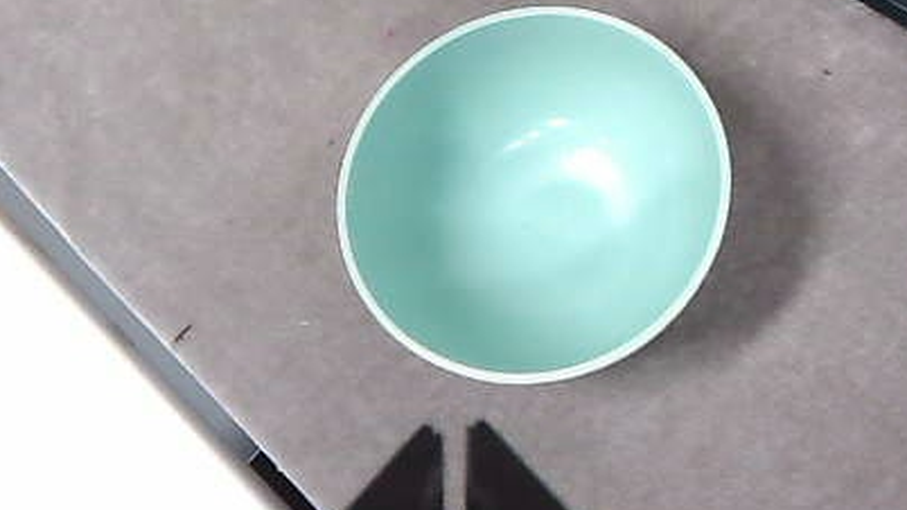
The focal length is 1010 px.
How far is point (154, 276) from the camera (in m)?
0.395
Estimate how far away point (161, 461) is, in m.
0.369
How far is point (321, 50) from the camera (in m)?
0.409
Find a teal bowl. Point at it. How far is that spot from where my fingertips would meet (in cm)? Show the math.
Where the fingertips would meet: at (457, 457), depth ≈ 12.3 cm
Teal bowl: at (533, 195), depth ≈ 35.8 cm
Forward = object depth - fingertip depth = 35.8 - 12.3 = 23.5 cm
Right of the fingertips ≈ 2.9 cm
Down from the fingertips ≈ -3.6 cm
Total distance = sqrt(forward^2 + right^2 + down^2) = sqrt(23.5^2 + 2.9^2 + (-3.6)^2) = 24.0 cm
